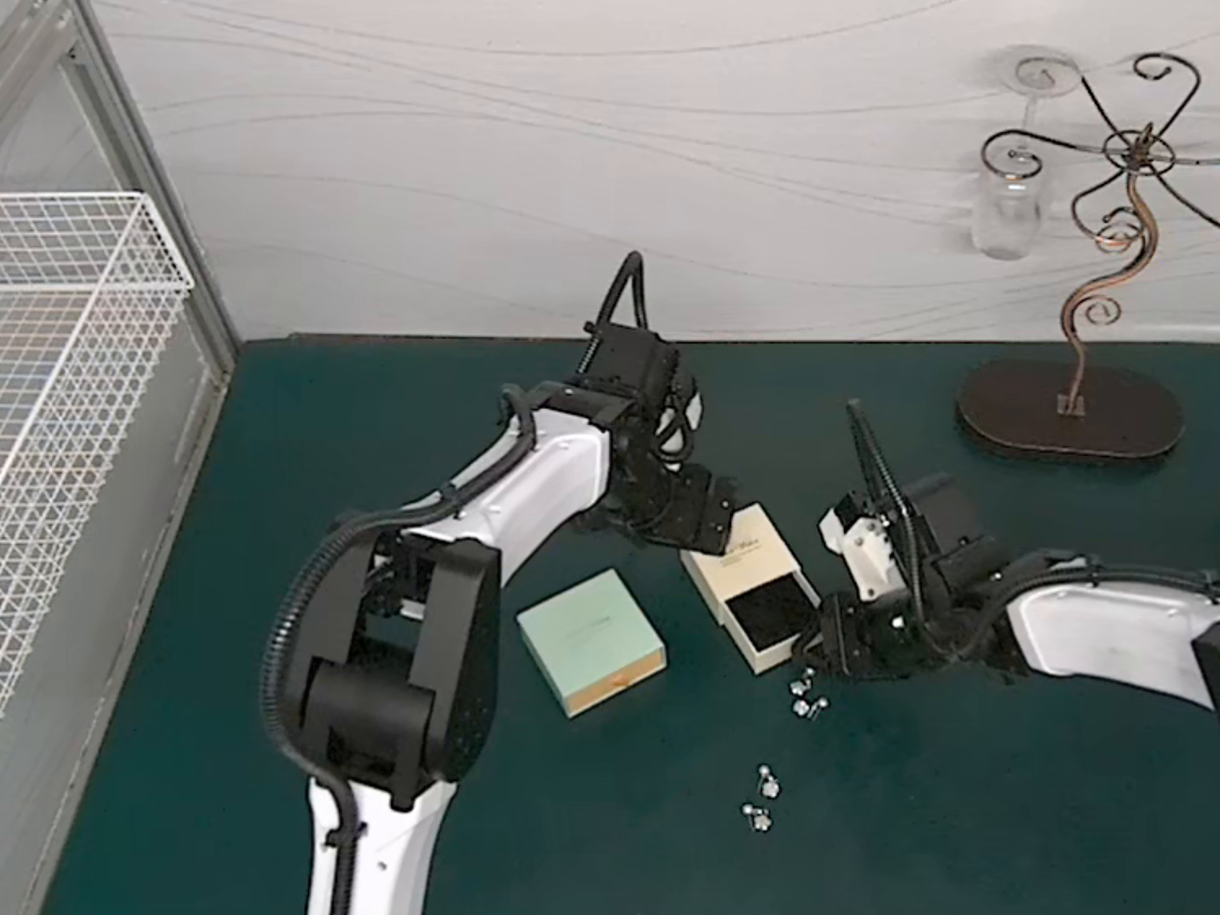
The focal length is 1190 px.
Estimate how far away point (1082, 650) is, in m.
0.687
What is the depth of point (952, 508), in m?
0.818
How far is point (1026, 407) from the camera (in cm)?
117.5
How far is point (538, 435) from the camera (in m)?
0.729
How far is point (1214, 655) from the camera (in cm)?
55.6
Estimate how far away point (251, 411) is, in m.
1.192
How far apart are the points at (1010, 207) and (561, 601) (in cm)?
52.5
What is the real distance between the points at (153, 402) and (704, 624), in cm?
47.1
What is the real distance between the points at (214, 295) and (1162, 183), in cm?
90.5
